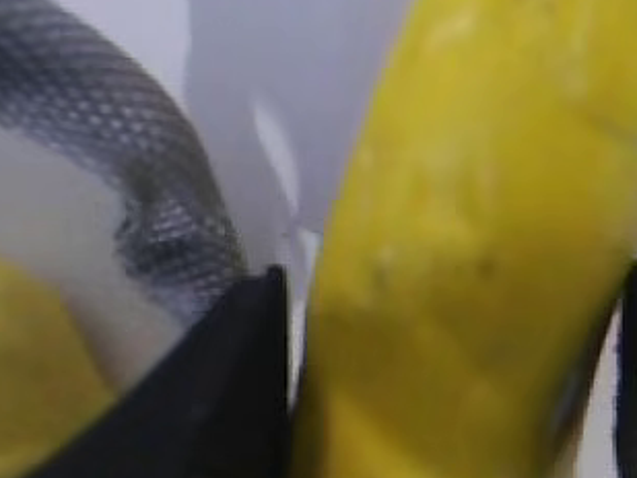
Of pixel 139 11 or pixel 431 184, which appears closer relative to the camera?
pixel 431 184

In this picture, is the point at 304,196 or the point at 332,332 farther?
the point at 304,196

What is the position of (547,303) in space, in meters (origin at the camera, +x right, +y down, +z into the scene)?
(0.023, 0.007, 0.100)

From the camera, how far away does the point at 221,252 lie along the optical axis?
6.50 inches

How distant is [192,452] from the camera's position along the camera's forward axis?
0.279 feet

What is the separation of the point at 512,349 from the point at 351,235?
0.020 meters

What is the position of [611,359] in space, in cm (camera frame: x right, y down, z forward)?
(4.1, 1.7, 14.0)

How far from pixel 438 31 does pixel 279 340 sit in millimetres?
38

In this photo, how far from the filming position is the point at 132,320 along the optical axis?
0.180 m

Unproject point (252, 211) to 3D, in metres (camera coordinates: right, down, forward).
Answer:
(-0.010, -0.004, 0.163)

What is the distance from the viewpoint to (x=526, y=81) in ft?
0.304

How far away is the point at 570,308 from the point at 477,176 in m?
0.017

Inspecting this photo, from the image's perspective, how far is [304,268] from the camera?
0.162m

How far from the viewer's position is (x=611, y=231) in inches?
3.90

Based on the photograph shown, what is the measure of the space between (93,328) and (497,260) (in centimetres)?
10.3

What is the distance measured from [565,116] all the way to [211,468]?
0.044 m

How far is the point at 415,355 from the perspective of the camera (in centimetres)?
10.2

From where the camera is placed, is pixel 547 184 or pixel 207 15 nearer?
pixel 547 184

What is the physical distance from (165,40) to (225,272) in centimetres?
3.8

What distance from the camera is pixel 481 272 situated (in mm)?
98

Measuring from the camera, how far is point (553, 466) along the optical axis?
4.28 inches
